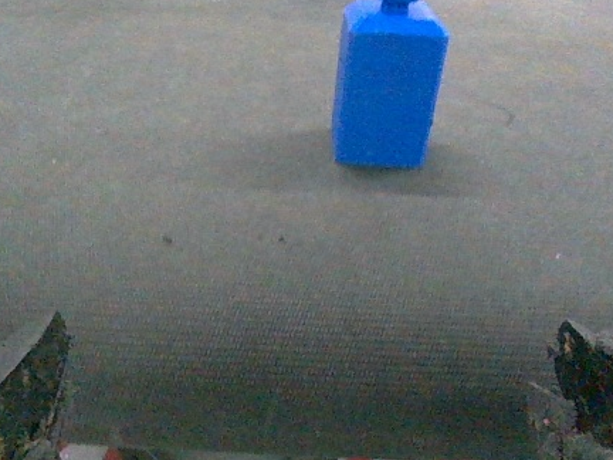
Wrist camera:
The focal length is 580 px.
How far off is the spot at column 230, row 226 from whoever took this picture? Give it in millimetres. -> 250
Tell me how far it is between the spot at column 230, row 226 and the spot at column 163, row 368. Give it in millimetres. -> 71
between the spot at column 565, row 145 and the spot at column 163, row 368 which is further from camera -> spot at column 565, row 145
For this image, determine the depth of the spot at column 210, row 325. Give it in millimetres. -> 212
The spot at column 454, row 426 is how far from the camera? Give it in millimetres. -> 207
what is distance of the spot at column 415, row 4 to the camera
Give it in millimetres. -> 285
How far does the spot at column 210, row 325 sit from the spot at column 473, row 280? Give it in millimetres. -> 105
